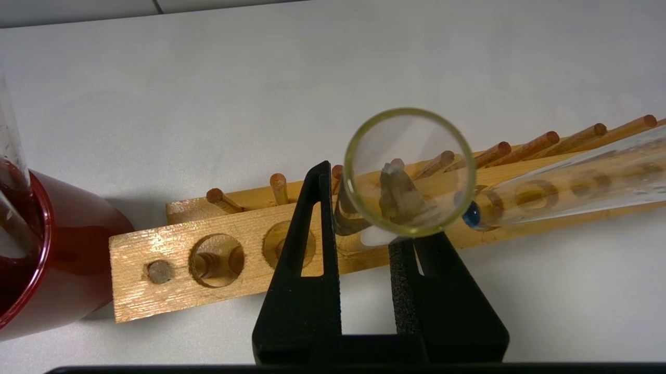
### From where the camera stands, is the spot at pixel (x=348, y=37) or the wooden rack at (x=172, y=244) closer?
wooden rack at (x=172, y=244)

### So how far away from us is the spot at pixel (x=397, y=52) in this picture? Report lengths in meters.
0.271

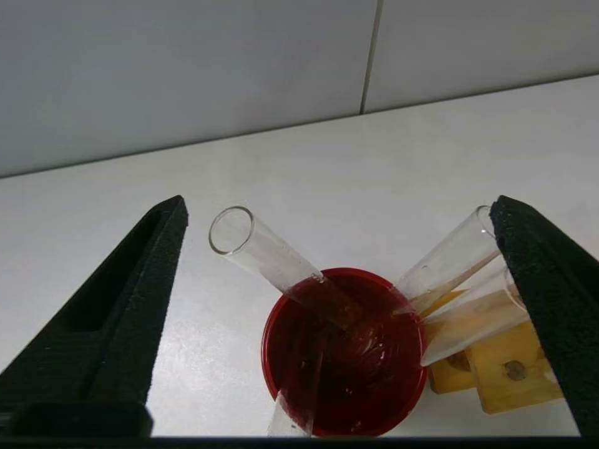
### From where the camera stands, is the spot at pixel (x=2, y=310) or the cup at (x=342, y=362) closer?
cup at (x=342, y=362)

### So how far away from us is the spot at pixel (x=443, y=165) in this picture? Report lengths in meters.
0.318

